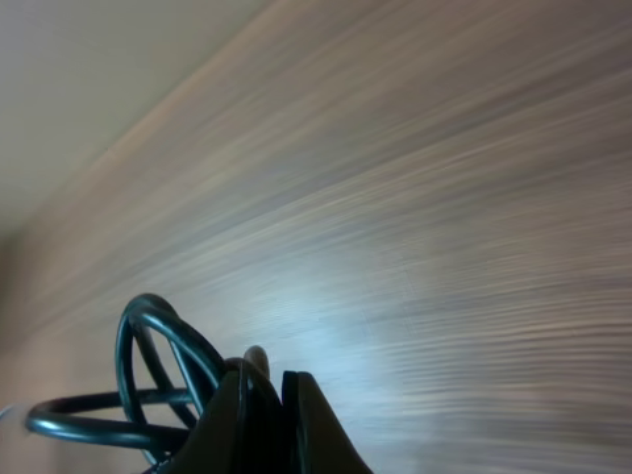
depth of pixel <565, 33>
23.0 cm.

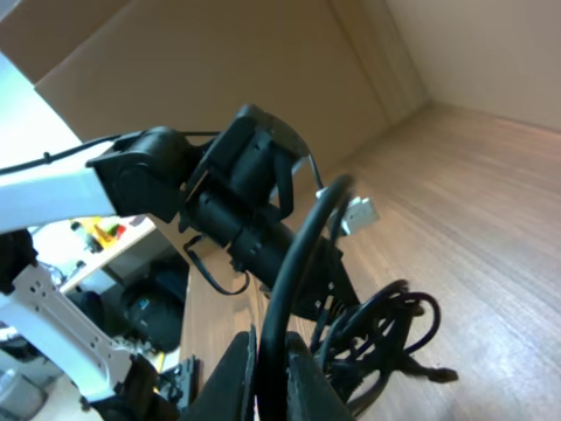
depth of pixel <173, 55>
87.6 cm.

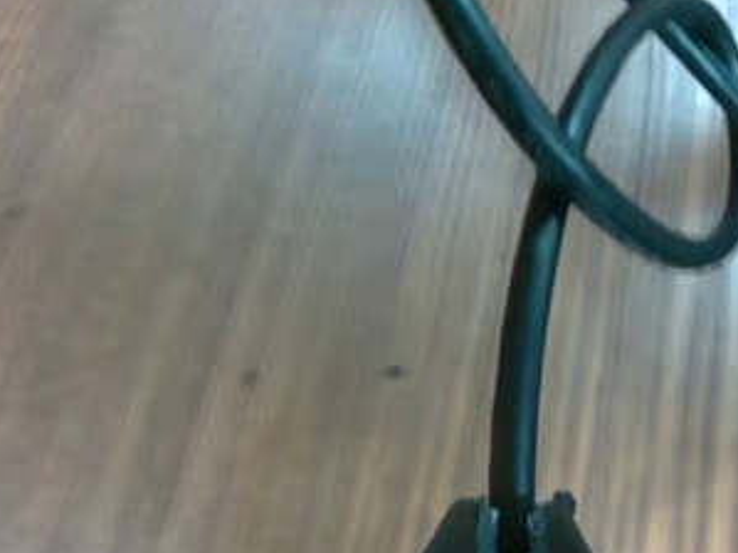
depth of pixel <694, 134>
29.6 cm.

